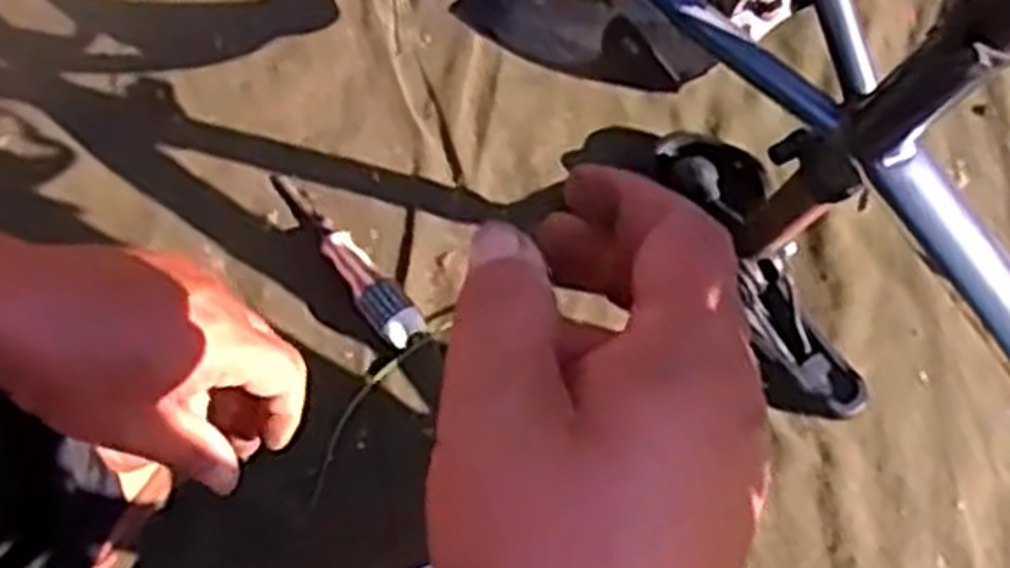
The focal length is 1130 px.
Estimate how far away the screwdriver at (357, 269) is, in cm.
88.5
